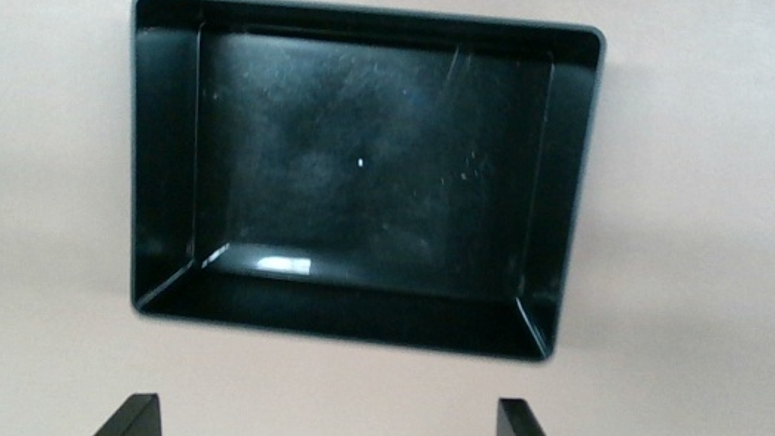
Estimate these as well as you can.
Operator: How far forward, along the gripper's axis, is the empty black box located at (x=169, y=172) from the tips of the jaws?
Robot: 32.1 cm
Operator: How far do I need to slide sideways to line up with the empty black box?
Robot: left: 15.5 cm
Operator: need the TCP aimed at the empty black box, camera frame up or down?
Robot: up
